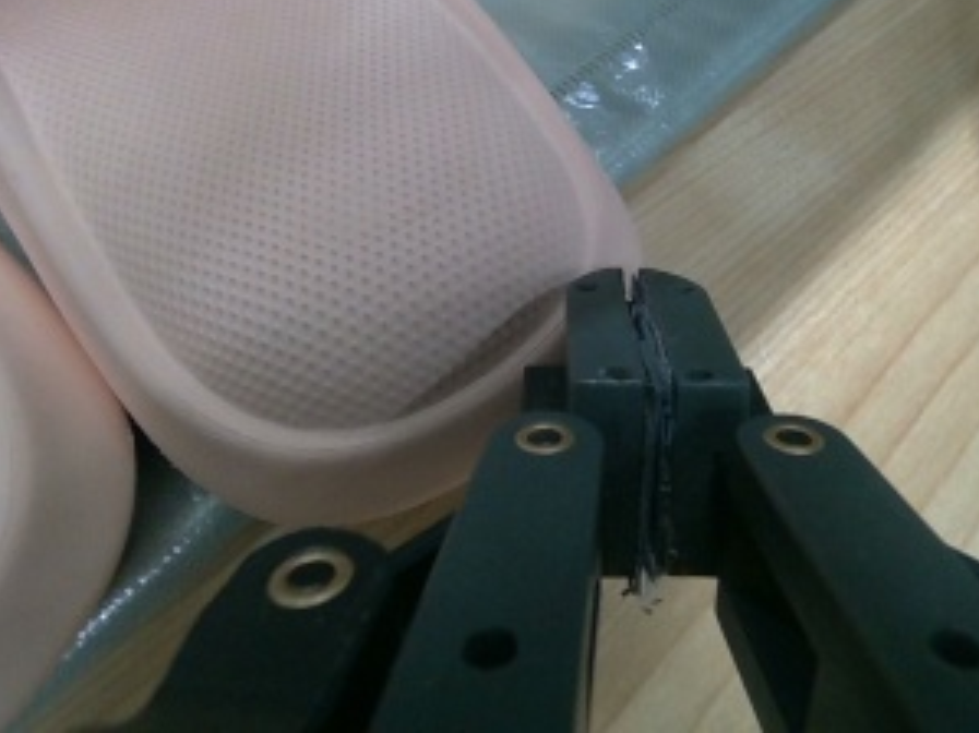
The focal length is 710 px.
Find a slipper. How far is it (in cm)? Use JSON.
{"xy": [306, 194], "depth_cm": 11.6}
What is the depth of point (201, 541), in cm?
12.0
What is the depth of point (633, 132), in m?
0.162
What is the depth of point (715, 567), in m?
0.083
